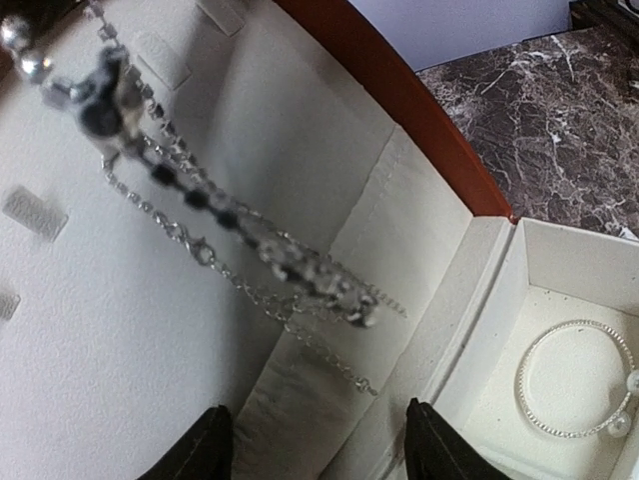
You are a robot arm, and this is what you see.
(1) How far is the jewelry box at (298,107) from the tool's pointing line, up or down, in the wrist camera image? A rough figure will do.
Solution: Up: 8cm
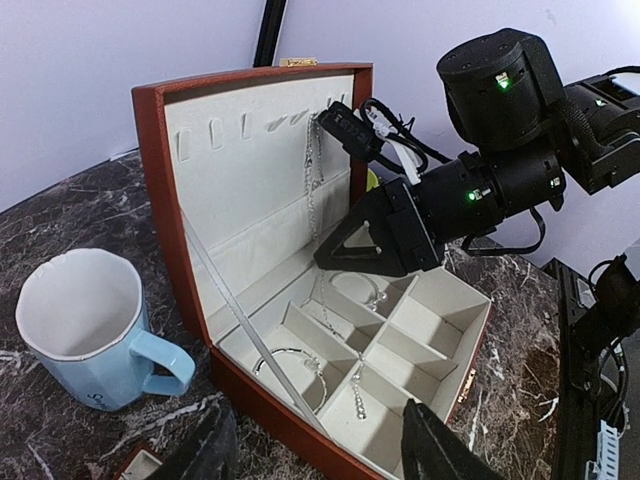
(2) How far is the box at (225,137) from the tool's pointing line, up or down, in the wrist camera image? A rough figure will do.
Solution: Up: 6cm
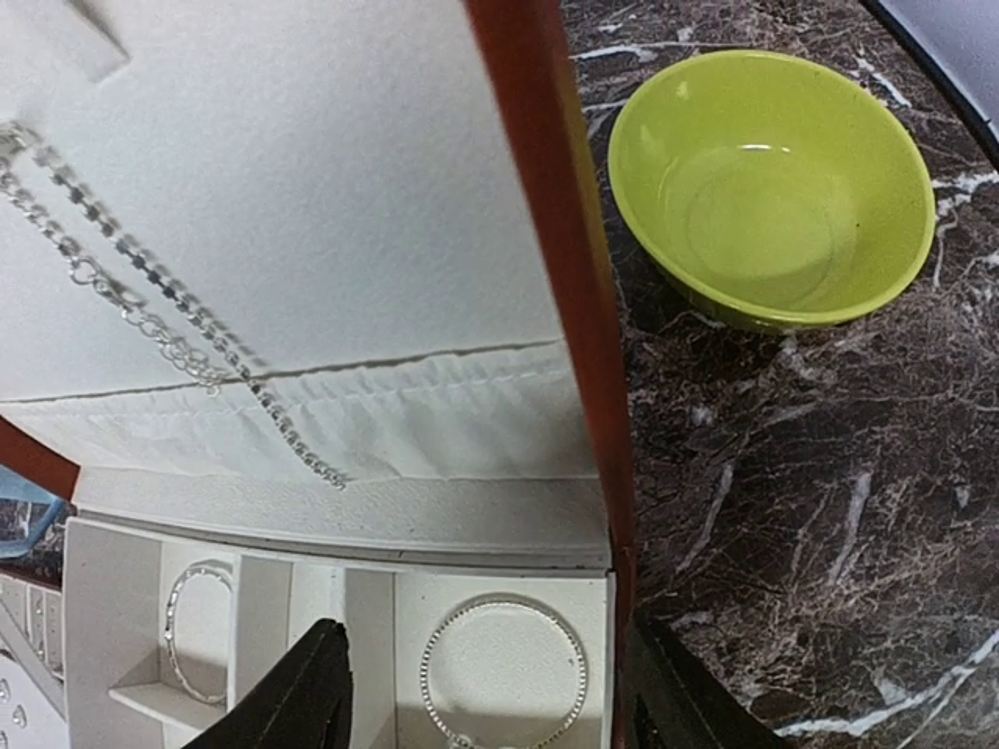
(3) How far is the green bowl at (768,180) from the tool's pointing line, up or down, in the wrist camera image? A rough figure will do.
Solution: Up: 8cm
